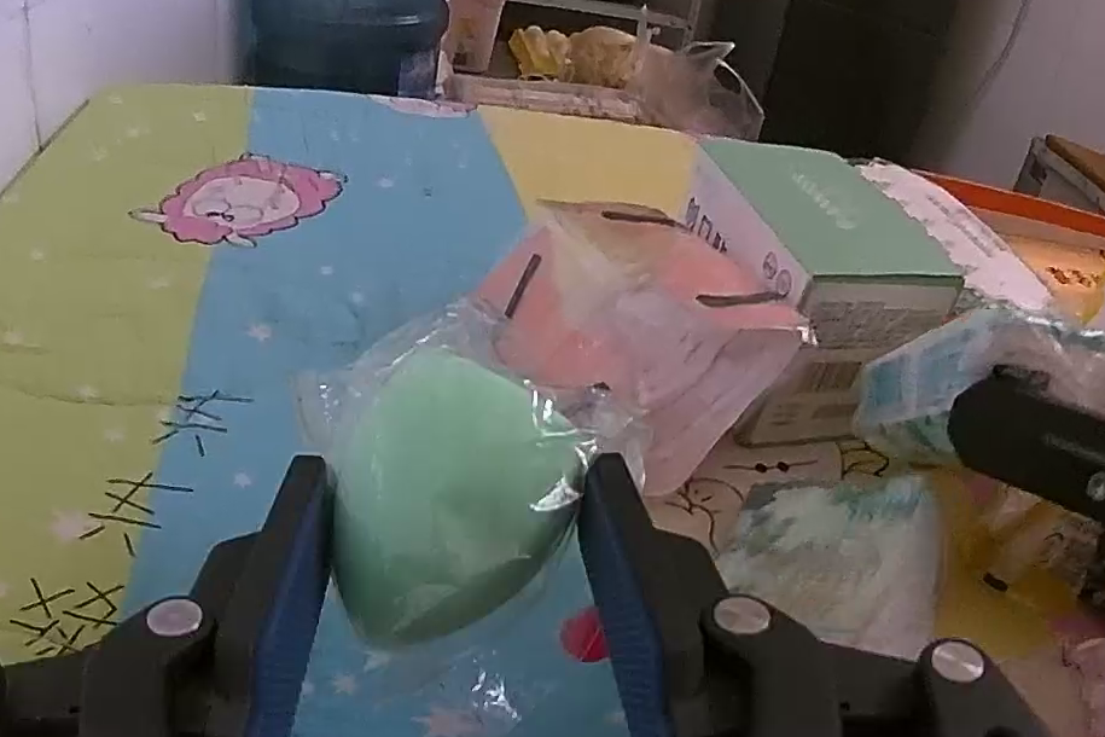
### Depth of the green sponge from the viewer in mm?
The image puts the green sponge at a depth of 109 millimeters.

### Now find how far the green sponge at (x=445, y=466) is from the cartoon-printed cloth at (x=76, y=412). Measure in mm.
Measured in 3D, the distance from the cartoon-printed cloth at (x=76, y=412) to the green sponge at (x=445, y=466) is 143 millimeters.

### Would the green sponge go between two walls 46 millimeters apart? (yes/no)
yes

